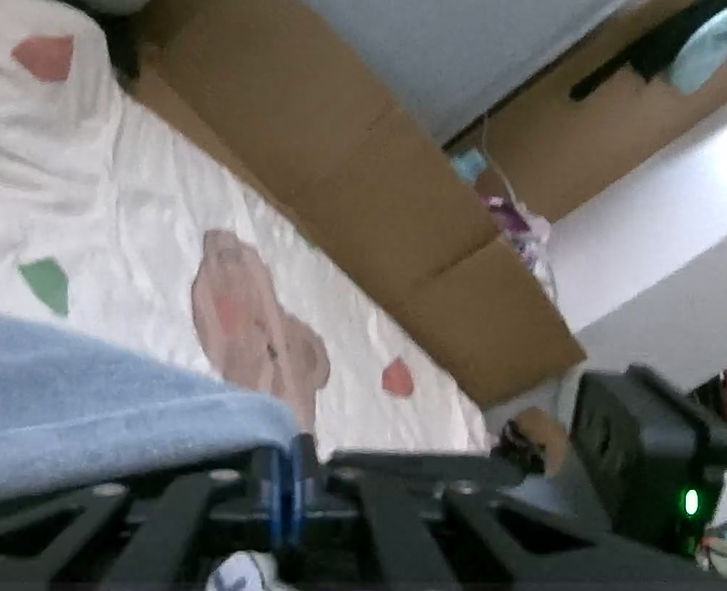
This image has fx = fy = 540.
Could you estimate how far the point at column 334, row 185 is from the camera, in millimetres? 761mm
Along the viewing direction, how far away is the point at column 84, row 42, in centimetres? 48.8cm
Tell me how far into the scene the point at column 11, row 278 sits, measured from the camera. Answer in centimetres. 32.6cm
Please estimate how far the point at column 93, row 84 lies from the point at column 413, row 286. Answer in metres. 0.523m
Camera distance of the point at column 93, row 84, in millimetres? 505mm
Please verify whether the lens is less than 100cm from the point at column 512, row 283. yes
